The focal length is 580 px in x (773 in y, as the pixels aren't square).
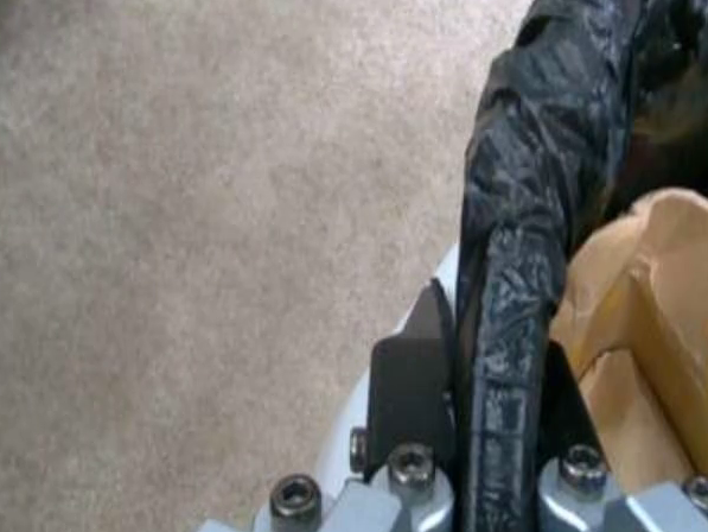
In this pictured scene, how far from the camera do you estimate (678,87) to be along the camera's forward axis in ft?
0.437

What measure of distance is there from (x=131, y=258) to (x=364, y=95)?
0.937 feet

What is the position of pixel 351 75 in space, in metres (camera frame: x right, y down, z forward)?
(0.000, -0.157, 0.662)

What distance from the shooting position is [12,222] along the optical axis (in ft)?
1.568

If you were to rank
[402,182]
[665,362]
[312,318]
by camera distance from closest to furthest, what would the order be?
[665,362], [312,318], [402,182]

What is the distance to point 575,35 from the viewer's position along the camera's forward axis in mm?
113

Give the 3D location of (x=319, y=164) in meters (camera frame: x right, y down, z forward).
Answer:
(-0.032, -0.075, 0.591)

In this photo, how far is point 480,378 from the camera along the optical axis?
0.304ft

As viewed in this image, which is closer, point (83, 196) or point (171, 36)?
point (83, 196)

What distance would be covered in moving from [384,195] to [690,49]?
18.49 inches

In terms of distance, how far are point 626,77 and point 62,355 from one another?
1.396 ft

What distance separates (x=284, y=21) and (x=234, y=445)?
0.377 meters

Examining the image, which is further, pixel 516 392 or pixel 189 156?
pixel 189 156

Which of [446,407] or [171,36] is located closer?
[446,407]

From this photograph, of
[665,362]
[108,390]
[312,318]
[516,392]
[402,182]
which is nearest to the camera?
[516,392]

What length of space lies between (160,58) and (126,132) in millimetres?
79

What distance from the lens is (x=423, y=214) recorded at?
597 millimetres

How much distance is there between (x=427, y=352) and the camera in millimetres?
110

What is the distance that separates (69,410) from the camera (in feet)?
1.396

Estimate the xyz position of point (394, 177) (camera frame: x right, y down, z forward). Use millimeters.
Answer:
(44, -68, 610)

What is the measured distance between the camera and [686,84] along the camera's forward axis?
13.3 cm

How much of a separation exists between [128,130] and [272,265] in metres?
0.158

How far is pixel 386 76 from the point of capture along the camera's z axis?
67.7 cm
